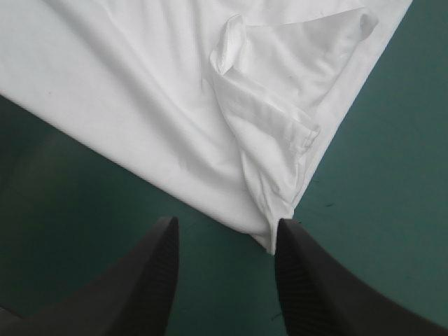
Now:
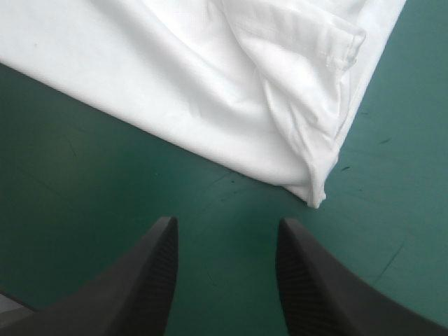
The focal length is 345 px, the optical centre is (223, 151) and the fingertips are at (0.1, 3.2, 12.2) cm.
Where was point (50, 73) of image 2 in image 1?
[61, 119]
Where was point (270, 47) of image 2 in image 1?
[249, 126]
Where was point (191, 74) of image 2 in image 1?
[184, 138]
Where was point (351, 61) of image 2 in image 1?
[308, 148]
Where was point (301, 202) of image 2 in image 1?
[261, 248]
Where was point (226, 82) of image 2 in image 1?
[211, 145]
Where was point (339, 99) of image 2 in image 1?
[297, 175]
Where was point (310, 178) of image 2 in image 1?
[270, 232]
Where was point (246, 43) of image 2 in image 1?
[230, 119]
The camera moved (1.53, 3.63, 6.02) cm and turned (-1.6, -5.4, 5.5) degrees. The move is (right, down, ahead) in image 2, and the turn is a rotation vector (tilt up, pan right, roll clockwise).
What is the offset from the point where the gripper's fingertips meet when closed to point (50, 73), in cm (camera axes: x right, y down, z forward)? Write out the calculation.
In image 1: (61, 119)
Lens distortion: small
Corrected for the turn = (61, 119) rotated by (1.6, 5.4, -5.5) degrees = (96, 124)
Parallax in y = 124 - 73 = 51 px
Pixels from centre = 124 - 151 = -27 px
Depth = (focal length × move down - pixels from centre × move ahead) / parallax = (345 × 3.63 - (-27) × 6.02) / 51 = (1252.35 - (-162.54)) / 51 = 1414.89 / 51 = 27.7 cm
Right of the camera ≈ -13.7 cm
Down from the camera ≈ -6.1 cm
Offset = (right, down, depth) - fingertips = (-13.7, -6.1, 27.7) - (0.1, 3.2, 12.2) = (-13.8, -9.3, 15.5) cm
Between the fingers? no
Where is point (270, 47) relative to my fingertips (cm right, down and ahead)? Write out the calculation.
In image 1: (249, 126)
Lens distortion: small
Corrected for the turn = (249, 126) rotated by (1.6, 5.4, -5.5) degrees = (279, 112)
Parallax in y = 112 - 47 = 65 px
Pixels from centre = 112 - 151 = -39 px
Depth = (focal length × move down - pixels from centre × move ahead) / parallax = (345 × 3.63 - (-39) × 6.02) / 65 = (1252.35 - (-234.78)) / 65 = 1487.13 / 65 = 22.9 cm
Right of the camera = (x - centre x) × depth / focal length = (270 - 223) × 22.9 / 345 = 3.1 cm
Down from the camera = (y - centre y) × depth / focal length = (47 - 151) × 22.9 / 345 = -6.9 cm
Offset = (right, down, depth) - fingertips = (3.1, -6.9, 22.9) - (0.1, 3.2, 12.2) = (3.0, -10.1, 10.7) cm
Between the fingers? no
